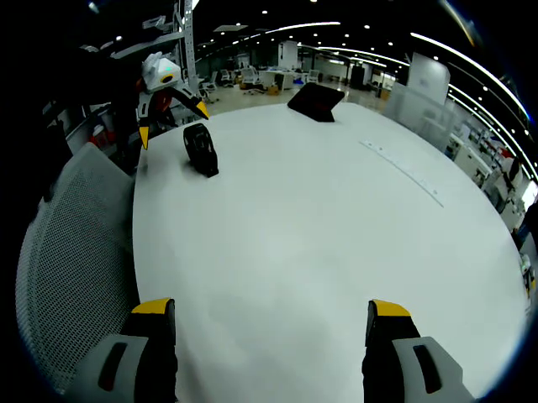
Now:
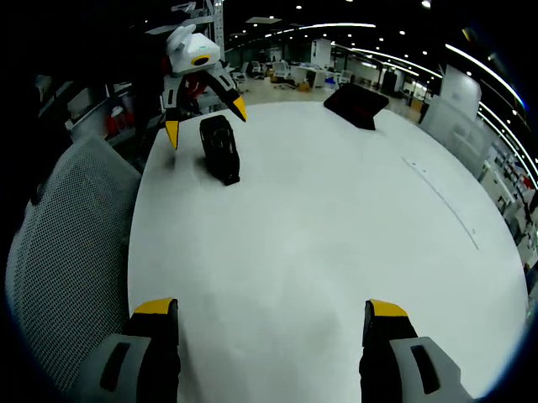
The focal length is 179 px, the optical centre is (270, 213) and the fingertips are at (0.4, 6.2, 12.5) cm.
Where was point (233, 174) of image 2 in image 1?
[213, 168]
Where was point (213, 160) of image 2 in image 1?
[197, 159]
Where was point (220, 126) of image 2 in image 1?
[200, 131]
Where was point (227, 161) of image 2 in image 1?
[208, 159]
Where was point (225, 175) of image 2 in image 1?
[207, 170]
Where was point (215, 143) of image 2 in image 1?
[198, 145]
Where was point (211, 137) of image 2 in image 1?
[194, 140]
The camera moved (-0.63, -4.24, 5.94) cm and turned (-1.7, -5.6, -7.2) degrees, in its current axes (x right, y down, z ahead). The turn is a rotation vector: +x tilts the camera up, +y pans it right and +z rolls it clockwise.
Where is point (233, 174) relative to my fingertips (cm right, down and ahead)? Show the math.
Same point in image 1: (213, 168)
Lens distortion: too large to triangulate
Depth ≈ 25.1 cm
Right of the camera ≈ -5.4 cm
Down from the camera ≈ -5.7 cm
Offset = (right, down, depth) − fingertips = (-5.4, -5.7, 25.1) − (0.4, 6.2, 12.5) = (-5.8, -11.9, 12.6) cm
Would the fingertips close on that exact spot? no
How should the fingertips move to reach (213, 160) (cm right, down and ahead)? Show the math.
Same point in image 1: (197, 159)
Lens distortion: too large to triangulate
Depth ≈ 24.4 cm
Right of the camera ≈ -8.2 cm
Down from the camera ≈ -7.8 cm
Offset = (right, down, depth) − fingertips = (-8.2, -7.8, 24.4) − (0.4, 6.2, 12.5) = (-8.6, -14.0, 11.9) cm
Would the fingertips close on that exact spot? no
